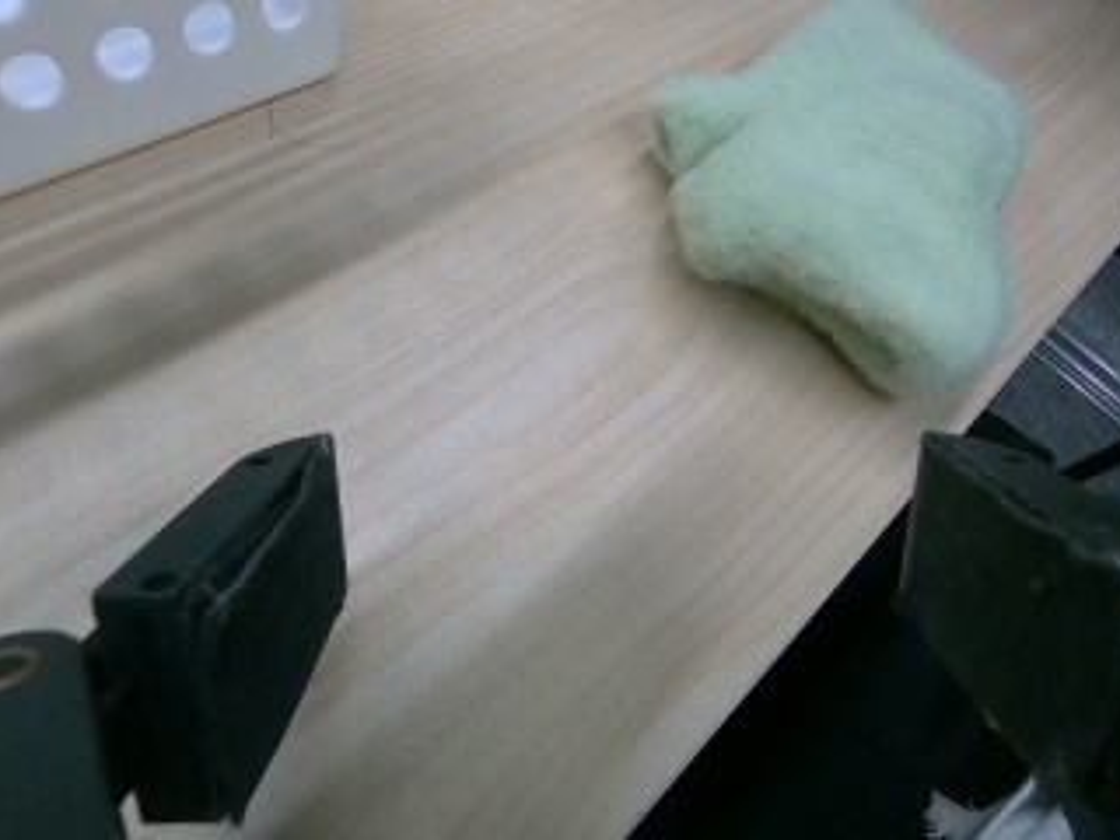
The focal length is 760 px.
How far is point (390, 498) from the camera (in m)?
0.12
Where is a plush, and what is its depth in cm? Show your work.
Position in the image: (841, 148)
Opposite edges: (706, 78), (1006, 270)
Span in pixels = √((1006 - 706)² + (270 - 78)²) = 356 px
Physical span ≈ 7.5 cm
Distance = focal length × physical span / span in pixels = 760 × 7.5 / 356 = 16.0 cm
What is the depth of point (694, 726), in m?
0.12
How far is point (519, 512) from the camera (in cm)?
12.7
